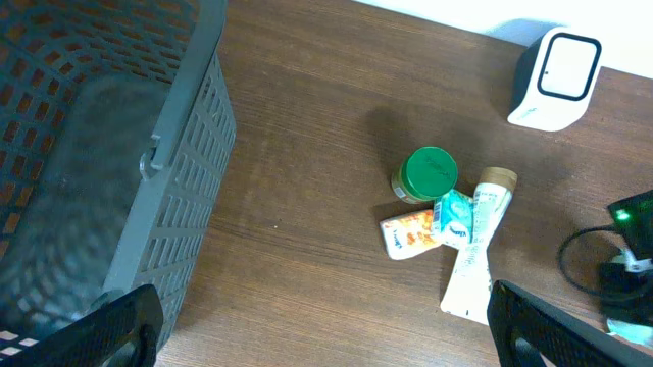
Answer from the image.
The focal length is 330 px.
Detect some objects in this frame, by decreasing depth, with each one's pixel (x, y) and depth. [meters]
- gray plastic basket: [117, 122]; 0.466 m
- orange and white packet: [406, 237]; 0.463 m
- white tube: [468, 291]; 0.454 m
- teal packet: [452, 221]; 0.451 m
- green-lidded jar: [430, 172]; 0.421 m

